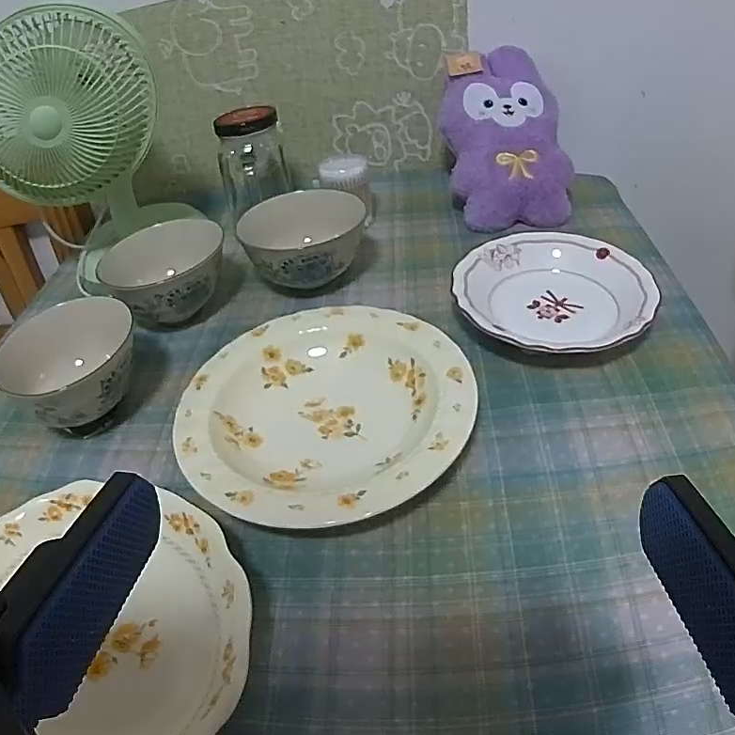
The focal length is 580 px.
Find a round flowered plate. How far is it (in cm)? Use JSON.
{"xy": [321, 417], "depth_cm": 40.4}
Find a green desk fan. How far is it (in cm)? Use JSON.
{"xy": [55, 86], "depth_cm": 43.5}
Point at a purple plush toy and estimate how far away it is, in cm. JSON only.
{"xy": [499, 117], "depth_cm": 59.4}
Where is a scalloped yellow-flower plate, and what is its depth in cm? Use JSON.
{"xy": [165, 680], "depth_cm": 24.3}
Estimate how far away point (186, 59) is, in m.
0.655
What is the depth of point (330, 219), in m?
0.566
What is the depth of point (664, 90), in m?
0.669
